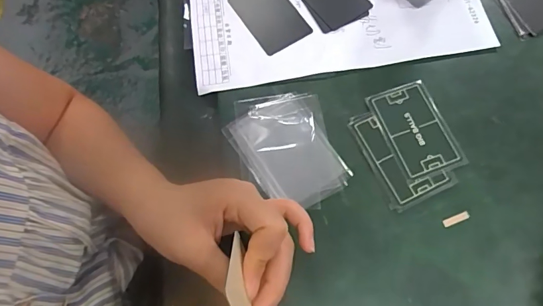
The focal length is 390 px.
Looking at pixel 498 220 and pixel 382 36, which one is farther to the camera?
pixel 382 36

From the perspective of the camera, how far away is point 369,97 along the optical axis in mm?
354

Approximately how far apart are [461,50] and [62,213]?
0.367m

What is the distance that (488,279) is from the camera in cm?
29.0

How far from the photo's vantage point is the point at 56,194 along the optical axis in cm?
29.2

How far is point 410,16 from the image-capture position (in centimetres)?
38.8

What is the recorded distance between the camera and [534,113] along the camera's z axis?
335mm

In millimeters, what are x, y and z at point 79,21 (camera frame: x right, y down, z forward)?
(-659, -459, 1405)

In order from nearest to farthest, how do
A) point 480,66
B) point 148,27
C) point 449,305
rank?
point 449,305 → point 480,66 → point 148,27

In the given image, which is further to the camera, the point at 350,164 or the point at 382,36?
the point at 382,36

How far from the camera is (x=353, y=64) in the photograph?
370 millimetres

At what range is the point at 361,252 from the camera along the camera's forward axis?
309 millimetres

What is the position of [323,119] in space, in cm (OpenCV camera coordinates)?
(4.8, -3.1, 35.2)

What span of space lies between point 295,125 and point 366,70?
94 mm

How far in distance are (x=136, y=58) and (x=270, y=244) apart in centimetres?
125.2

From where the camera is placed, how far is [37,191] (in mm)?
278

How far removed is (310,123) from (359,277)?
0.434ft

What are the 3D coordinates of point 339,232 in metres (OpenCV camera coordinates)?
(0.056, 0.064, 0.317)

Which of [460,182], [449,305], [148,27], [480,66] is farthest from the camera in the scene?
[148,27]

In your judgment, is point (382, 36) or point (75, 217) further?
point (382, 36)

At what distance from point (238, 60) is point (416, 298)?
0.262 meters

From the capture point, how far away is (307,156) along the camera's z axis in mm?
337

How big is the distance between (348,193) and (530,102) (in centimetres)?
19.1
